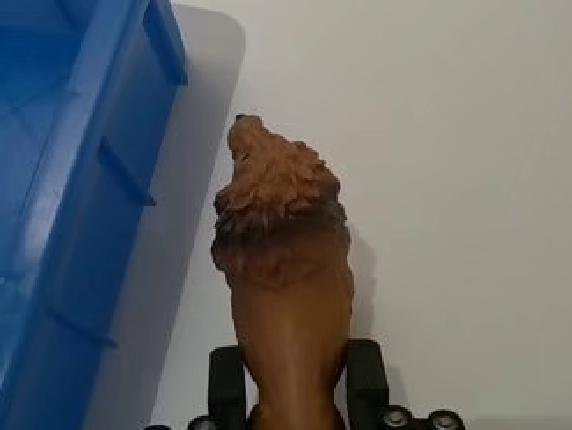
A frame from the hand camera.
What distance is the blue box at [129, 0] from the camera at in cm? Answer in JSON.

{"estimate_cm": 17.6}

what depth is the spot at pixel [442, 97] at
[cm] Answer in JSON.

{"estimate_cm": 23.7}

Of the spot at pixel [48, 369] and the spot at pixel [507, 155], which one is farther from the camera? Answer in JSON.

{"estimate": "spot at pixel [507, 155]"}

What is the distance between the blue box at [129, 0] and the spot at pixel [507, 155], measured point to point in cm? Answer in JSON.

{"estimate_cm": 12.9}

Tell me the distance between the camera and the spot at pixel [486, 14]. [cm] Answer in JSON.

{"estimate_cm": 24.8}

Is the spot at pixel [395, 226] or is the spot at pixel [222, 365] the farther one from the camera? Answer in JSON.

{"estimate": "spot at pixel [395, 226]"}

Say the depth of the spot at pixel [440, 265]. [cm] Answer in JSON.

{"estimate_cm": 21.7}

